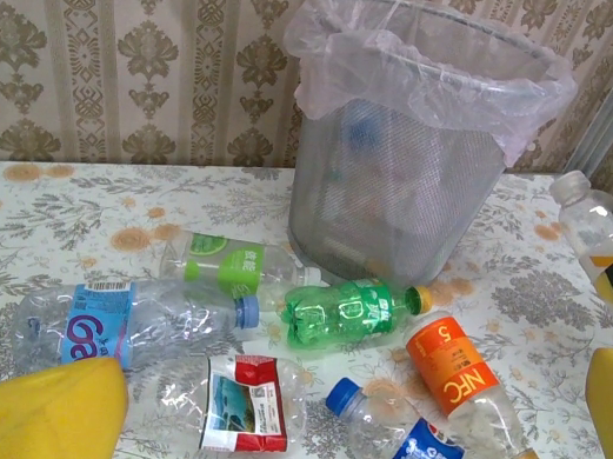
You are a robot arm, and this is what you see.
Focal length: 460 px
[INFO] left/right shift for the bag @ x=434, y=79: Right by 0.07 m
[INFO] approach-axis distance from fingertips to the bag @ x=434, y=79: 0.29 m
